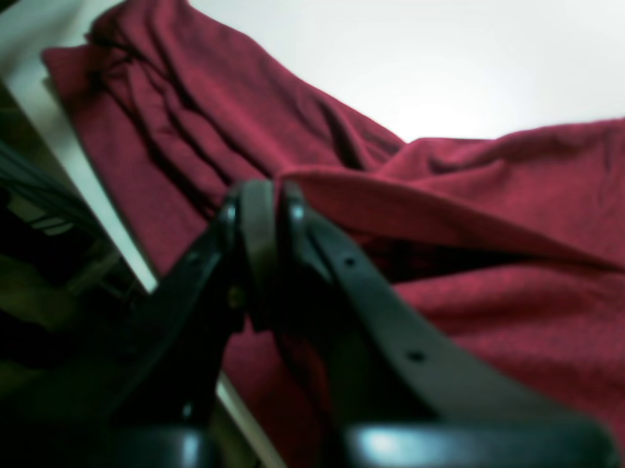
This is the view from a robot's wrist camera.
Seen from the camera, the surface at (571, 294) lies at a depth of 16 cm.
Of the pair the surface at (294, 446) and the surface at (4, 276), the one farther out is the surface at (4, 276).
Judging by eye, the surface at (452, 295) is 16 cm from the camera.
The surface at (0, 281) sits 120 cm from the camera.
Taking depth into account, the surface at (571, 107) and the surface at (0, 281) are 165 cm apart.
The surface at (571, 166) appears at a camera distance of 20 cm.
